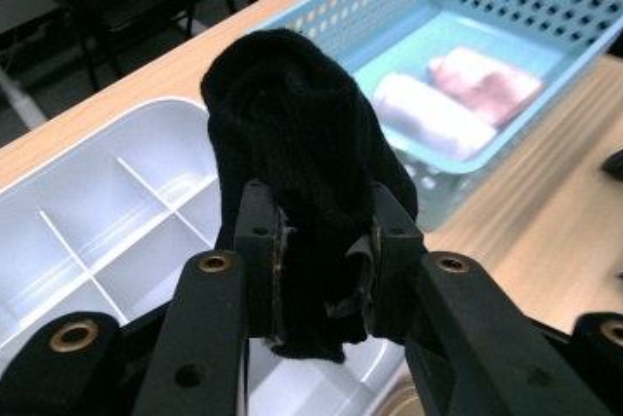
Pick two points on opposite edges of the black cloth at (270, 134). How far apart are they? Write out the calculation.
Physical span ≈ 7.0 cm
Endpoints: (225, 50), (355, 291)
Apparent span = √((355 - 225)² + (291 - 50)²) = 274 px
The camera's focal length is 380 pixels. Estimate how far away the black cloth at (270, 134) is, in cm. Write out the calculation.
Distance = focal length × physical span / apparent span = 380 × 7.0 / 274 = 9.7 cm
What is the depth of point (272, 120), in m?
0.096
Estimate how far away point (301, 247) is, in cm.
9.2
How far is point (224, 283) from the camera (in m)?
0.066
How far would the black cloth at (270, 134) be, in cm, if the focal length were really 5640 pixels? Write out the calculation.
Distance = focal length × physical span / apparent span = 5640 × 7.0 / 274 = 144.1 cm
